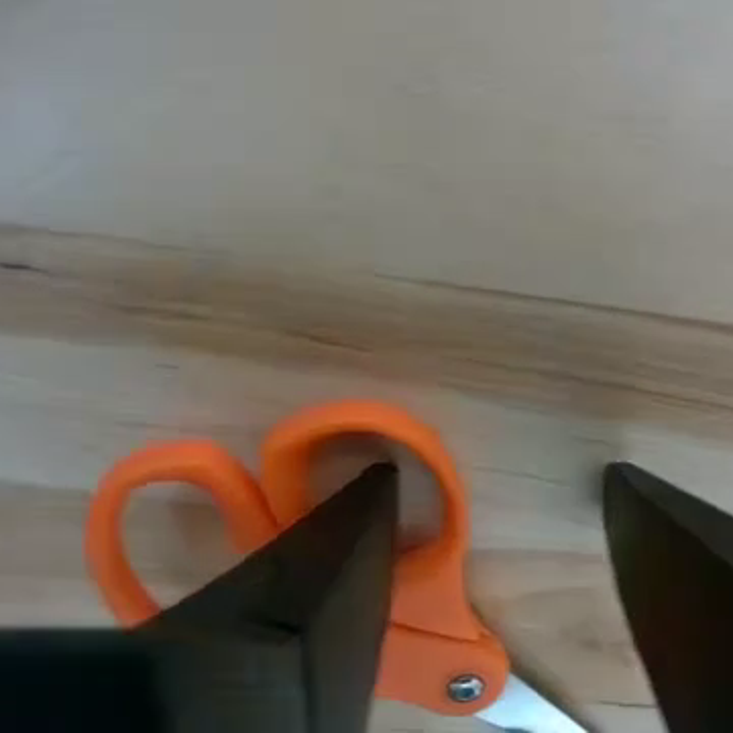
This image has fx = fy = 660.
Looking at the wrist camera feed, what's the up/down separation between the scissors at pixel (442, 672) and the gripper's pointing line? Reply in plain English.

3.8 centimeters down.

What direction, left or right, puts the gripper in line with the scissors at pixel (442, 672)? Reply in plain English.

Going by the photo, left.

How far is the scissors at pixel (442, 672) from where the picture was taken? Reply in plain English.

That's 12.1 centimeters.

